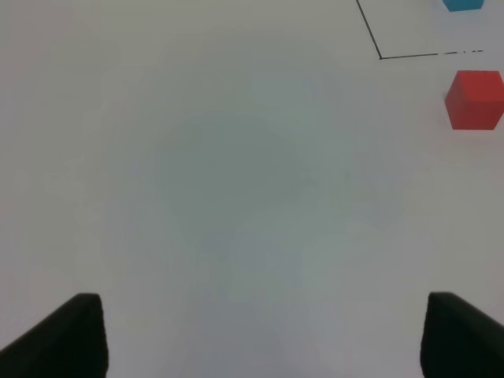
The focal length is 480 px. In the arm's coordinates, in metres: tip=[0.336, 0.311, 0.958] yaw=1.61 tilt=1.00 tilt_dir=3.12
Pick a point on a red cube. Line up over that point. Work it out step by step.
Red cube: at (474, 99)
Going straight down, the gripper lands: below the image
Offset right in the image ≈ 0.212 m
Offset up in the image ≈ 0.267 m
Image right, in the arm's axes = (cos(yaw), sin(yaw)) = (cos(1.61), sin(1.61)) = (-0.039, 0.999)
Image up, in the arm's axes = (-sin(yaw), cos(yaw)) = (-0.999, -0.039)
Move = offset right · image right + offset up · image up = 0.212 · (-0.039, 0.999) + 0.267 · (-0.999, -0.039) = (-0.275, 0.201) m
Target = tip + move = (0.336, 0.311) + (-0.275, 0.201) = (0.061, 0.512) m
Length of the move = √((-0.275)² + 0.201²) = 0.341 m
Lined up before moving (within 0.02 m)? 0.341 ≥ 0.02, so no
